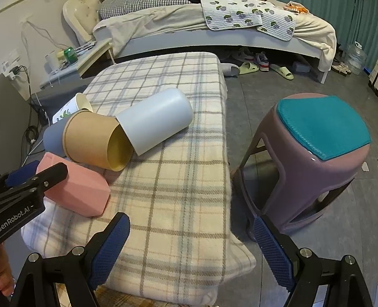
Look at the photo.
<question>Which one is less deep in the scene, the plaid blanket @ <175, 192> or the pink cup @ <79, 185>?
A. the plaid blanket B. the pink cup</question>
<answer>B</answer>
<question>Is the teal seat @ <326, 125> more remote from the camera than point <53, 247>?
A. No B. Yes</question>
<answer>B</answer>
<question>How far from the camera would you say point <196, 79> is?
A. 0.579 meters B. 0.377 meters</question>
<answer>B</answer>
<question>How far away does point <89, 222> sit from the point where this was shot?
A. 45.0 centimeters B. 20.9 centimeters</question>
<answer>B</answer>
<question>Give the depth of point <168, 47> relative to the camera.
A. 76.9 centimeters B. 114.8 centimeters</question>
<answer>B</answer>
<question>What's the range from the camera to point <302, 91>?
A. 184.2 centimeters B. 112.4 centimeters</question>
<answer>B</answer>
